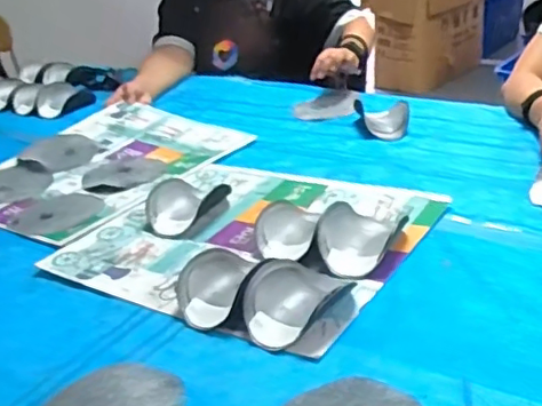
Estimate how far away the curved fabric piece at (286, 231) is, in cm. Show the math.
Opposite edges: (254, 231), (315, 231)
Real span ≈ 8.5 cm
Span in the image = 315 - 254 = 61 px
Focal length ≈ 650 px
Depth = focal length · real span / span in the image = 650 · 8.5 / 61 = 90.6 cm
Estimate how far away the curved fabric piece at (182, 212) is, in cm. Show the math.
Opposite edges: (145, 204), (226, 204)
Real span ≈ 12.7 cm
Span in the image = 226 - 145 = 81 px
Depth = focal length · real span / span in the image = 650 · 12.7 / 81 = 101.9 cm
